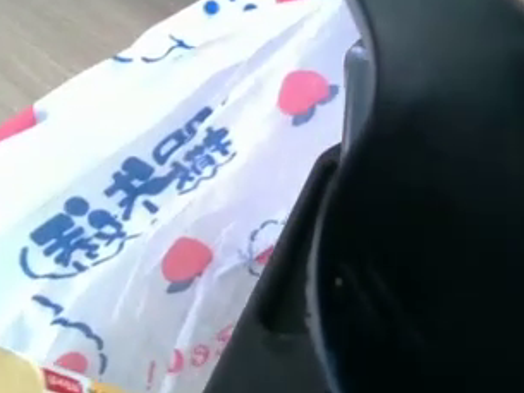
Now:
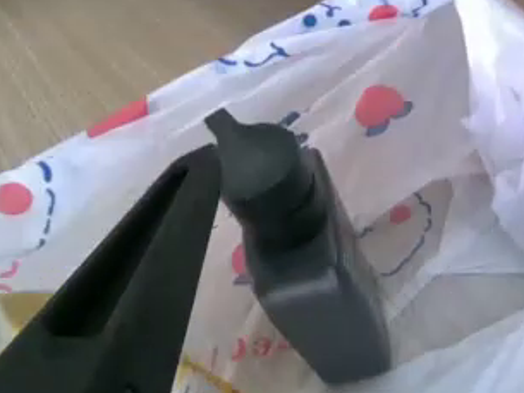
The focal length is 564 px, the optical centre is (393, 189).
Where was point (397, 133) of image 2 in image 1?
[324, 118]
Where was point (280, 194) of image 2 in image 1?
moved
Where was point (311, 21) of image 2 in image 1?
[213, 8]
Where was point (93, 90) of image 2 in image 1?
[3, 97]
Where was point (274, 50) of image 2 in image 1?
[173, 43]
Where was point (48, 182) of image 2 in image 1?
out of view
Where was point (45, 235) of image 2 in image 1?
out of view
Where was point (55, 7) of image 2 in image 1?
out of view
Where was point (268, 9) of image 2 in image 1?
out of view
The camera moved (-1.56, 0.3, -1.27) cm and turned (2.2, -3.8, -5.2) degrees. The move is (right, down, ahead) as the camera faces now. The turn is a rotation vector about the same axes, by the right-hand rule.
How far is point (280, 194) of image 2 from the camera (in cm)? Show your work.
Same point in image 1: it moved, so can't triangulate
Estimated depth ~ 19.3 cm
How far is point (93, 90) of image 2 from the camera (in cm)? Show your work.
Same point in image 1: (3, 97)
Lens distortion: small
With the camera's turn undone = (3, 97) rotated by (-2.2, 3.8, 5.2) degrees = (66, 91)
Parallax in x = 66 - 93 = -27 px
Pixels from centre = 66 - 393 = -327 px
Depth = (focal length * move right - pixels from centre * move ahead) / parallax = (564 * (-1.56) - (-327) * (-1.27)) / (-27) = (-879.84 - 415.29) / (-27) = -1295.13 / (-27) = 48.0 cm
